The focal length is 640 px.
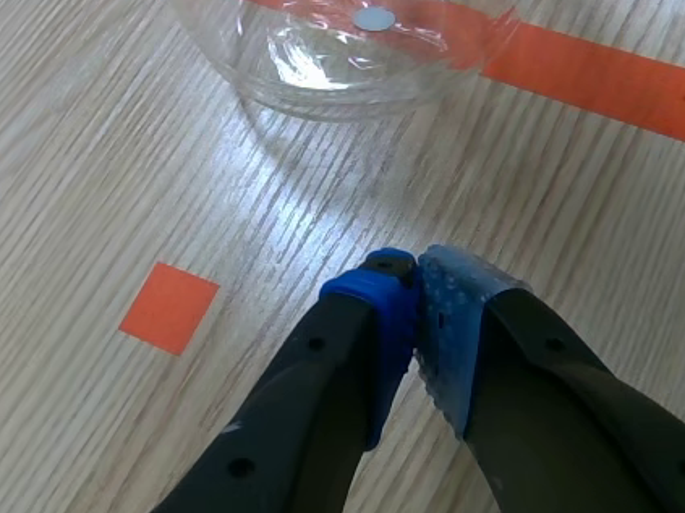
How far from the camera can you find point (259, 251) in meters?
0.160

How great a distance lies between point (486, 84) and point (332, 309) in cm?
8.9

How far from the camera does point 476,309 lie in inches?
3.91

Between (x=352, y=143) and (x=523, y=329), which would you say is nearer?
(x=523, y=329)

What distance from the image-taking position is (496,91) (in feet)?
0.525

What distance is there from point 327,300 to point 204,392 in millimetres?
59

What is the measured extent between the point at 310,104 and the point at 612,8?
3.26 inches

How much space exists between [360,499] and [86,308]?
3.37 inches

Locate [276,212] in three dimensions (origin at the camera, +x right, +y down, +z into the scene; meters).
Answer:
(-0.017, -0.011, 0.163)

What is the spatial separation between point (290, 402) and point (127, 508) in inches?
3.43

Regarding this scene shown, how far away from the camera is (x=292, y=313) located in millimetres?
152

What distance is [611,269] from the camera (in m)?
0.137

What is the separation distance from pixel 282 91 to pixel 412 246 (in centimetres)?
5.9

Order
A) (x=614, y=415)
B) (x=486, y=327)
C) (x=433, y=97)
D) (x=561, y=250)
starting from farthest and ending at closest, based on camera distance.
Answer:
(x=433, y=97), (x=561, y=250), (x=486, y=327), (x=614, y=415)

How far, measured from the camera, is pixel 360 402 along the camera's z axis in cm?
9.8

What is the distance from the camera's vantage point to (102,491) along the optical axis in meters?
0.147

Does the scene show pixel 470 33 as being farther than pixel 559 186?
Yes

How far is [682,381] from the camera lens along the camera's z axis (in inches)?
4.95

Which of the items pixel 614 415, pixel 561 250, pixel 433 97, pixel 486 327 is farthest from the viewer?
pixel 433 97

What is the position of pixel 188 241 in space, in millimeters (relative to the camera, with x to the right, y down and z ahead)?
(-39, -4, 166)

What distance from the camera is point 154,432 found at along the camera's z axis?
0.490 feet

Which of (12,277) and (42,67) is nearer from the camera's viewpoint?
(12,277)

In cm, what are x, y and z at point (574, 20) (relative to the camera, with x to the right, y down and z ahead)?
(6.0, -6.2, 16.3)
